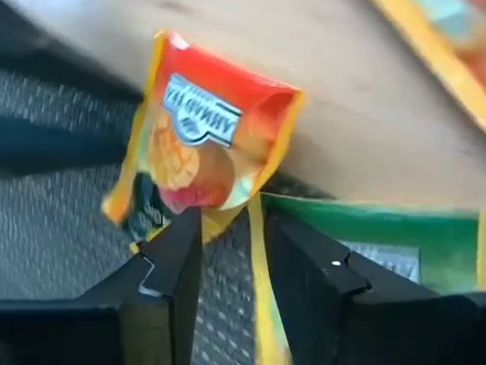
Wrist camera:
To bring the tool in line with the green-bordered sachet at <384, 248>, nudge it right.
